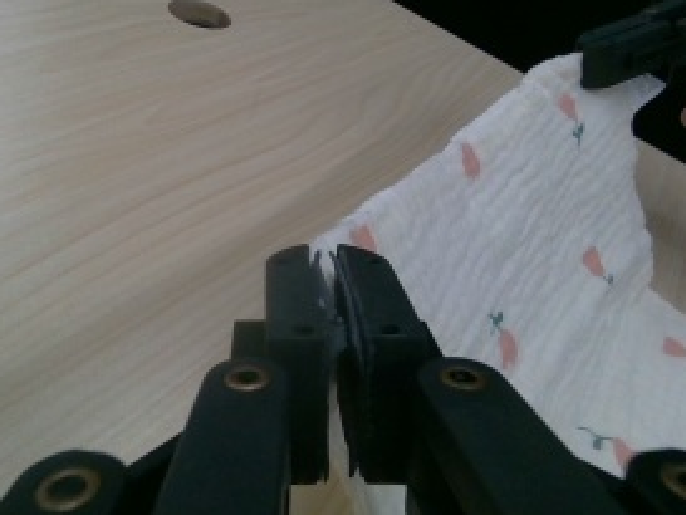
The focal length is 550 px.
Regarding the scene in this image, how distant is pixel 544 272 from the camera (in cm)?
26.7

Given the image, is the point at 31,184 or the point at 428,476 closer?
the point at 428,476

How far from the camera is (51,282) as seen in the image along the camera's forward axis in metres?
0.201

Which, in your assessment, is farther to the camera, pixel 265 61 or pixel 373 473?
pixel 265 61

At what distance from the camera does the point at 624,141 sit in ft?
1.023

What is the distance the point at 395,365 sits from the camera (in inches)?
3.10

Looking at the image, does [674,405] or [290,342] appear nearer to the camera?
[290,342]

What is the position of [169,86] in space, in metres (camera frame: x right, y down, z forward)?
(-0.107, -0.106, 0.325)

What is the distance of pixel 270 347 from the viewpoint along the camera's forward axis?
0.254ft

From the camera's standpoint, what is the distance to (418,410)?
73 millimetres

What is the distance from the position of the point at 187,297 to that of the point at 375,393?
0.518ft

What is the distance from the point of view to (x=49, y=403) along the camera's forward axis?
17.0 centimetres

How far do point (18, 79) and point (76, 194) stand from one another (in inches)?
3.88

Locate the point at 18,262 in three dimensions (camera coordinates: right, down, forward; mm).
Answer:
(-128, 2, 201)

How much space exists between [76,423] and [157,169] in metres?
0.141

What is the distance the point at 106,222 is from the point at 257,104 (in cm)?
14.9

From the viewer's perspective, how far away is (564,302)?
0.274 metres

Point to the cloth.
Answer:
(544,267)
